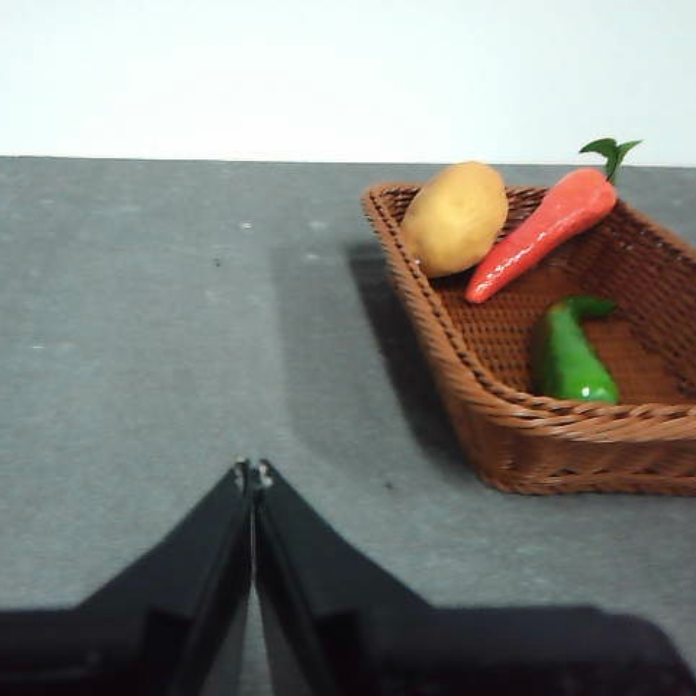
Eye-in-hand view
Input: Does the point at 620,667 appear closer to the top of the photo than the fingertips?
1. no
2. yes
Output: 1. no
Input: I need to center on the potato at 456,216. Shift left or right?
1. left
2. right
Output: 2. right
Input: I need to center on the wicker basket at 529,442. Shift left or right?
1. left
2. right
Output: 2. right
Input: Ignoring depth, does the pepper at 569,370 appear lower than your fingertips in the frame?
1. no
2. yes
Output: 1. no
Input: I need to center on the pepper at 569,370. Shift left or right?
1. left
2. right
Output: 2. right
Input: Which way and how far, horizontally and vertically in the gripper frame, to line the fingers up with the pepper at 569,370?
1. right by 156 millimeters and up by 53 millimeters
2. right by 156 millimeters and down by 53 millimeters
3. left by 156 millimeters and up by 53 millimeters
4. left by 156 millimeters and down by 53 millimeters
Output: 2. right by 156 millimeters and down by 53 millimeters
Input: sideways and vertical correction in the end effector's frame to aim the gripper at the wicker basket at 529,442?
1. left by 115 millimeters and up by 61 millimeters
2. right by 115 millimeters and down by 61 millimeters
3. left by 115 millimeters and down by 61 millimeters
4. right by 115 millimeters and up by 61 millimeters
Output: 2. right by 115 millimeters and down by 61 millimeters
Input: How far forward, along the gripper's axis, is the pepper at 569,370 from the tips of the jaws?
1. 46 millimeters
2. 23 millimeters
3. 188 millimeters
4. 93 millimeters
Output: 3. 188 millimeters
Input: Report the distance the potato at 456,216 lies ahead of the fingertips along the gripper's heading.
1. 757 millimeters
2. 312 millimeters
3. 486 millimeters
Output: 2. 312 millimeters
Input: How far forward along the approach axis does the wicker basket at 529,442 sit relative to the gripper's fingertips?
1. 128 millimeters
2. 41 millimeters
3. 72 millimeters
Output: 1. 128 millimeters
